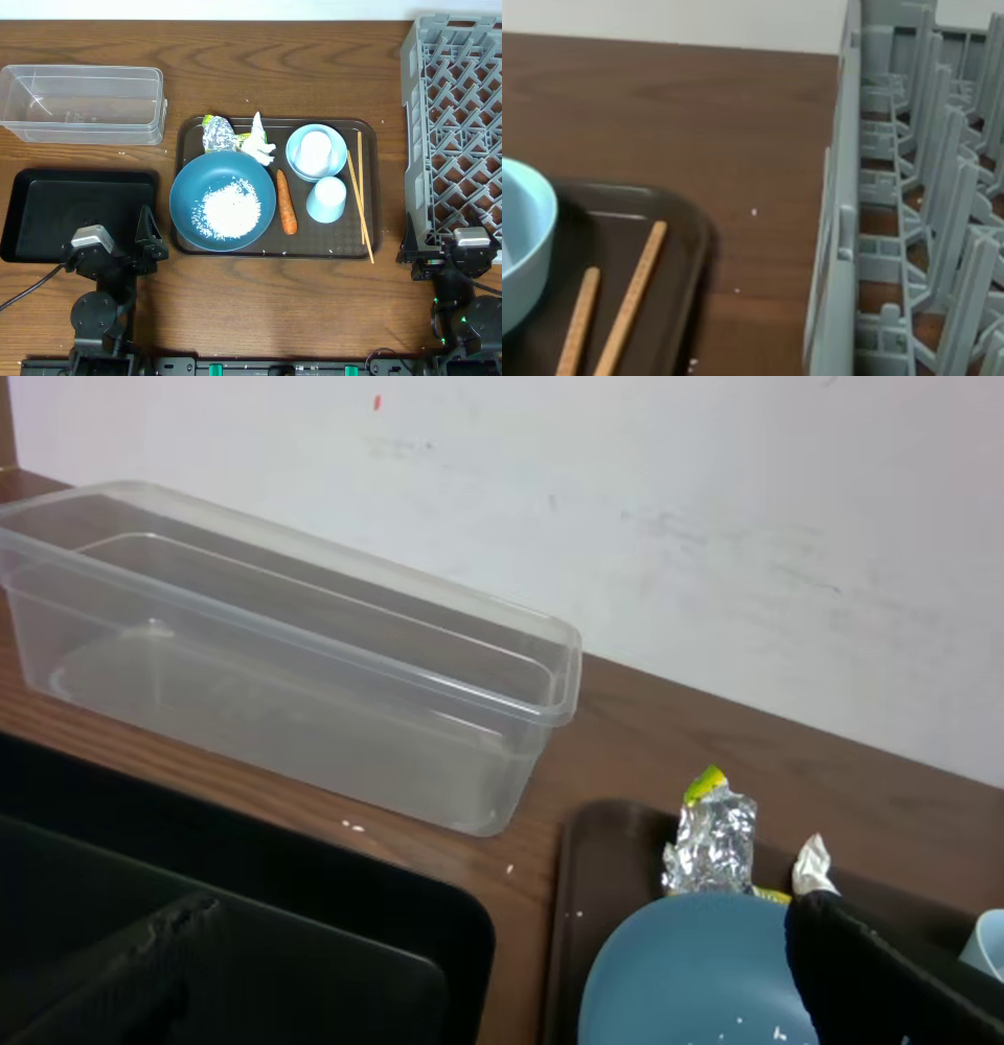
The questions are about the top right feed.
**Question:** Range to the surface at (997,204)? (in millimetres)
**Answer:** roughly 408 mm

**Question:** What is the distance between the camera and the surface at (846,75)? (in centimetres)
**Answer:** roughly 34.3 cm

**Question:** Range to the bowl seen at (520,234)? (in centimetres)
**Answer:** roughly 34.5 cm

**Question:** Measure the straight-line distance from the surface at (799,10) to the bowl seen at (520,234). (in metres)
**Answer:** roughly 0.344 m

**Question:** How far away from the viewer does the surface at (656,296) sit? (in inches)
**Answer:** roughly 13.3 in

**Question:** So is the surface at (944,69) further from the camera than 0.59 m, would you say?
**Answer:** no

